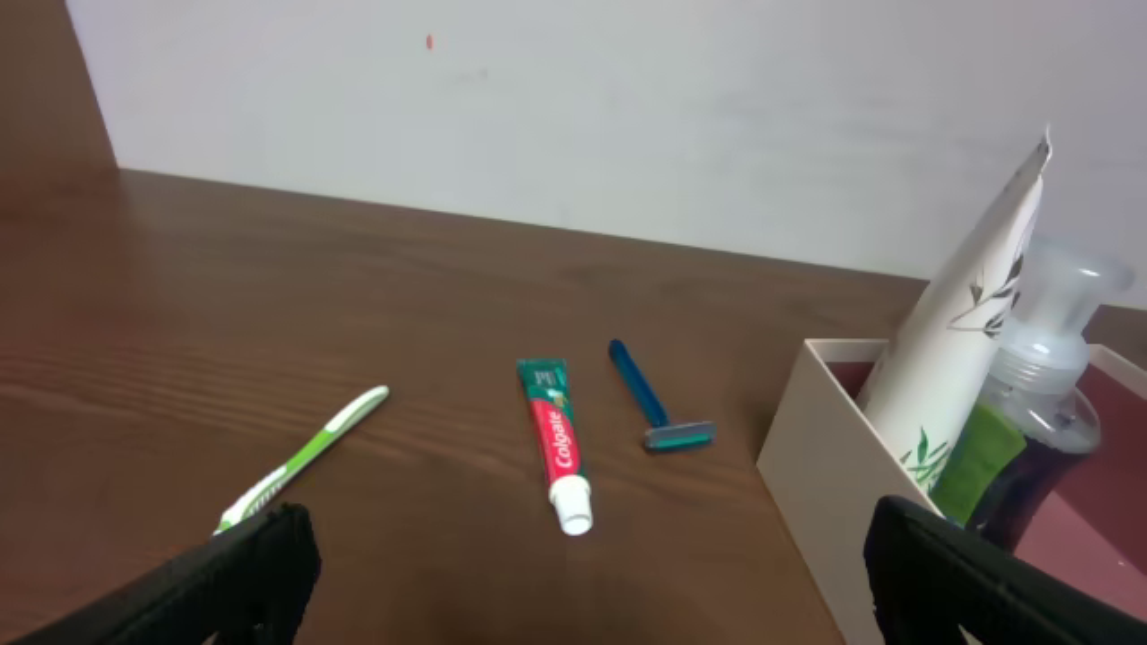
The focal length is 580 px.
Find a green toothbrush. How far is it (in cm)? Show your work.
Pixel: (301, 461)
Edges: (213, 535), (386, 385)
Span in pixels = √((386 − 213)² + (535 − 385)²) = 229 px
Actual span ≈ 11.8 cm
Distance from the camera = focal length × actual span / span in pixels = 580 × 11.8 / 229 = 29.9 cm
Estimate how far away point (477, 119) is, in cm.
57.6
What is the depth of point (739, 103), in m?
0.543
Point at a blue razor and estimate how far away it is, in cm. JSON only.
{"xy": [649, 398], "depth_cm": 38.1}
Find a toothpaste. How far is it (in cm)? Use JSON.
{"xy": [558, 445], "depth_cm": 31.8}
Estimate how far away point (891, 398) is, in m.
0.262
